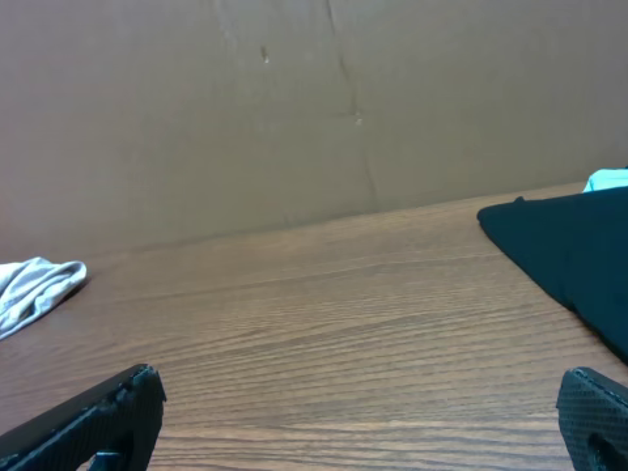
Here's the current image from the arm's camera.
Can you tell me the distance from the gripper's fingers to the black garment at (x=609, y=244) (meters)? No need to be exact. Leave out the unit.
0.40
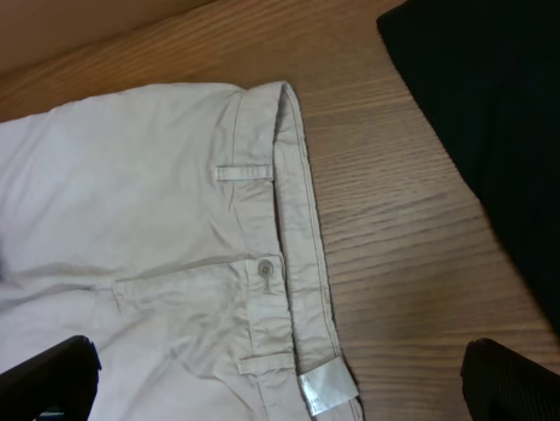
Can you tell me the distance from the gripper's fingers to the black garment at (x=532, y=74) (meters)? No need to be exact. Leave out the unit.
0.35
